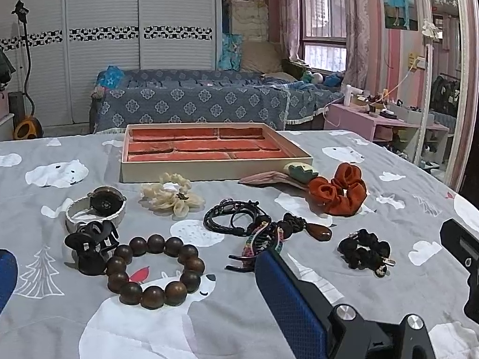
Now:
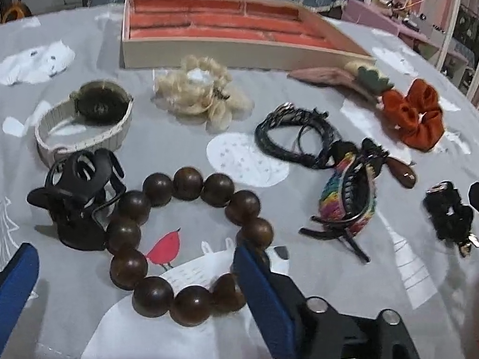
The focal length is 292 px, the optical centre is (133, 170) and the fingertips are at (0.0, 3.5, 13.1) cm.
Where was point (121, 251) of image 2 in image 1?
[114, 271]
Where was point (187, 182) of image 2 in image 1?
[155, 242]
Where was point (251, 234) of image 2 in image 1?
[190, 266]
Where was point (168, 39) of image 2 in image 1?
[154, 161]
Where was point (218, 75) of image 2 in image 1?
[182, 185]
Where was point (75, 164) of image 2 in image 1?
[91, 227]
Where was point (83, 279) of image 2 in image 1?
[90, 287]
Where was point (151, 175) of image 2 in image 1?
[134, 238]
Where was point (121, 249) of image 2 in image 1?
[114, 270]
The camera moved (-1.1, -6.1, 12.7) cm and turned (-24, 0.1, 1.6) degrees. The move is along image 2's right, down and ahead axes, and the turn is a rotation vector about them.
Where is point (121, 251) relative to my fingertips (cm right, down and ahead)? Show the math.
In image 1: (114, 271)
Lens distortion: small
Without the rotation = (114, 271) rotated by (24, -0.1, -1.6) degrees = (115, 145)
Shift in y = 145 - 251 = -106 px
Pixels from centre = 145 - 170 = -25 px
Depth = (focal length × move down - pixels from centre × move ahead) / shift = (292 × (-6.1) - (-25) × 12.7) / (-106) = (-1781.2 - (-317.5)) / (-106) = -1463.7 / (-106) = 13.8 cm
Right of the camera = (x - centre x) × depth / focal length = (121 - 133) × 13.8 / 292 = -0.6 cm
Down from the camera = (y - centre y) × depth / focal length = (251 - 170) × 13.8 / 292 = 3.8 cm
From the fingertips = (right, down, depth) - fingertips = (-0.6, 3.8, 13.8) - (0.0, 3.5, 13.1) = (-0.6, 0.3, 0.7) cm
Between the fingers? maybe
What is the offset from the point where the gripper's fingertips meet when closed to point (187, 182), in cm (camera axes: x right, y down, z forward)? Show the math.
In image 1: (155, 242)
Lens distortion: small
Without the rotation = (155, 242) rotated by (24, -0.1, -1.6) degrees = (154, 117)
Shift in y = 117 - 182 = -65 px
Pixels from centre = 117 - 170 = -53 px
Depth = (focal length × move down - pixels from centre × move ahead) / shift = (292 × (-6.1) - (-53) × 12.7) / (-65) = (-1781.2 - (-673.1)) / (-65) = -1108.1 / (-65) = 17.0 cm
Right of the camera = (x - centre x) × depth / focal length = (187 - 133) × 17.0 / 292 = 3.1 cm
Down from the camera = (y - centre y) × depth / focal length = (182 - 170) × 17.0 / 292 = 0.7 cm
From the fingertips = (right, down, depth) - fingertips = (3.1, 0.7, 17.0) - (0.0, 3.5, 13.1) = (3.1, -2.8, 3.9) cm
Between the fingers? no
